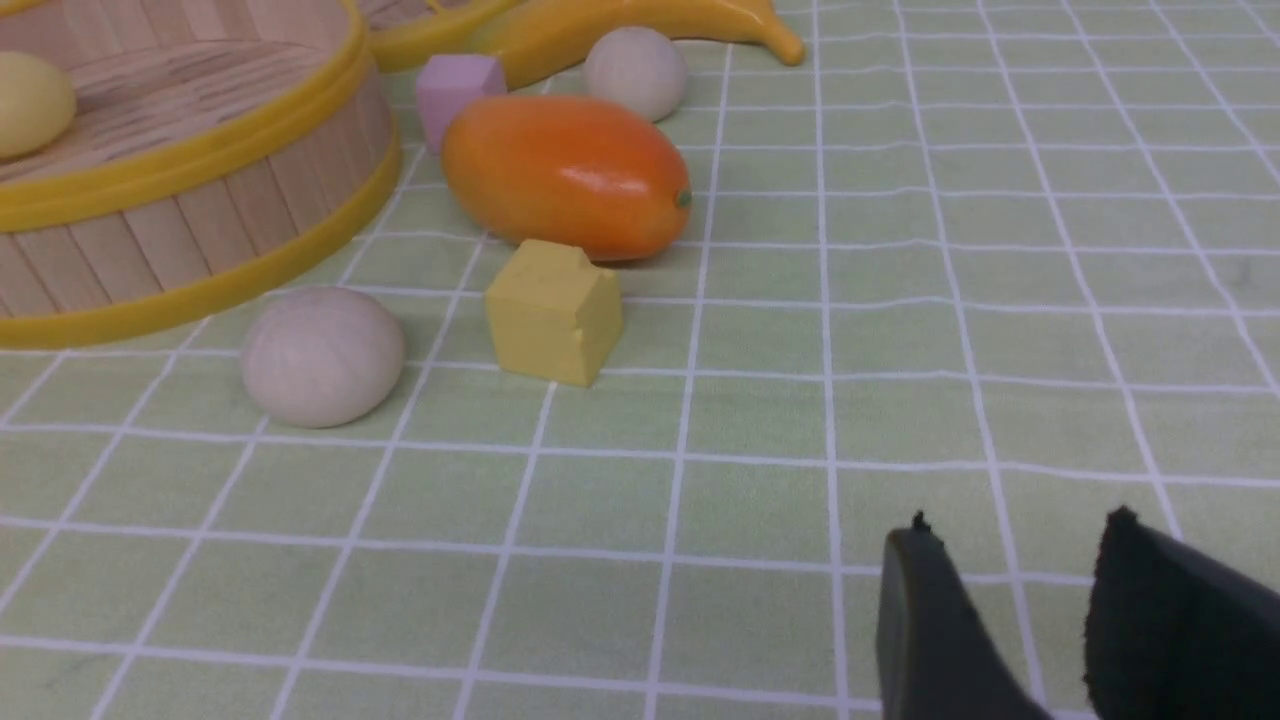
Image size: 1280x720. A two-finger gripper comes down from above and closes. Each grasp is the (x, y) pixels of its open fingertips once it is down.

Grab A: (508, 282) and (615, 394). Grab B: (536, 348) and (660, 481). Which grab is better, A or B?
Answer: A

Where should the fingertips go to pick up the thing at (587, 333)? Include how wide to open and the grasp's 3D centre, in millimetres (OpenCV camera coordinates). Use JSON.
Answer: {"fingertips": [[559, 412], [635, 281]], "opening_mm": 72, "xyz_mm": [-21, -12, 323]}

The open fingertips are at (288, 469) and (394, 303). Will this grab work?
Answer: Yes

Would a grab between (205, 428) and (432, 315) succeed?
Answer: Yes

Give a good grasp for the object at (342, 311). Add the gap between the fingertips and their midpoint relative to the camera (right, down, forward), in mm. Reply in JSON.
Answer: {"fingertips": [[209, 381], [460, 366]], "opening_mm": 89, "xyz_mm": [-114, -1, 320]}

